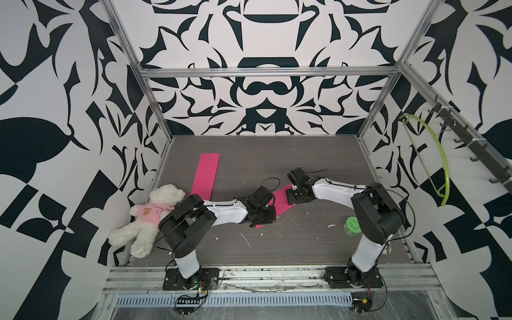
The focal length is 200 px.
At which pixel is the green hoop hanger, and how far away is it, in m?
(403, 117), 0.909 m
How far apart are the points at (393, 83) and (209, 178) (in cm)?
101.6
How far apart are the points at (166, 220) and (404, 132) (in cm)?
97.9
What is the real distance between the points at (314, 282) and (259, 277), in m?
0.203
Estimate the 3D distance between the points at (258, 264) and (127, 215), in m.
0.594
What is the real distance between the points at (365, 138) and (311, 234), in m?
0.735
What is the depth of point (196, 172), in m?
1.061
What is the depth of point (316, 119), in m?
1.181
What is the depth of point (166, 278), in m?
0.750
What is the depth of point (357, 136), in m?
1.259
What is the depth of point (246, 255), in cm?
81.3
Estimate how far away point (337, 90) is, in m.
1.045
